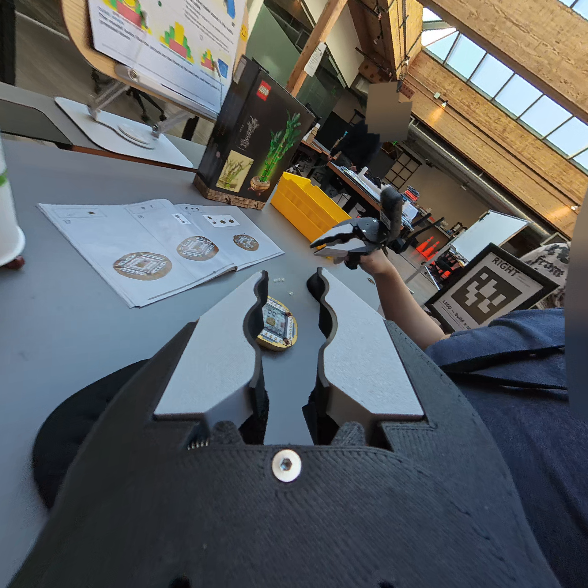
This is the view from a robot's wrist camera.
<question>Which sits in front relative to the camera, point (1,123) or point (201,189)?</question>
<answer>Point (1,123).</answer>
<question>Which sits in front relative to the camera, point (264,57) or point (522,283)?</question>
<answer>Point (522,283).</answer>
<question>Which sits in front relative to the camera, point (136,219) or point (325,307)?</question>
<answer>Point (325,307).</answer>
